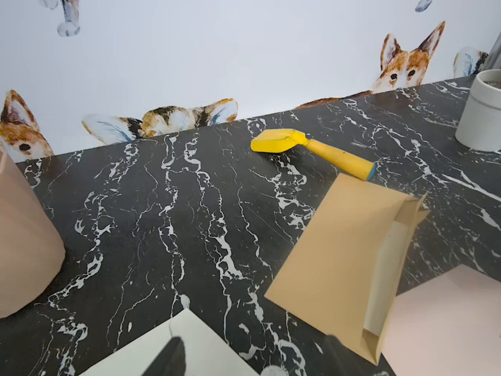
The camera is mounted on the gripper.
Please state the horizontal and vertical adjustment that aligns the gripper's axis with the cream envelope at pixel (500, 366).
19.8 centimetres right, 10.7 centimetres down
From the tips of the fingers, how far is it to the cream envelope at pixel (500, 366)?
roughly 23.3 centimetres
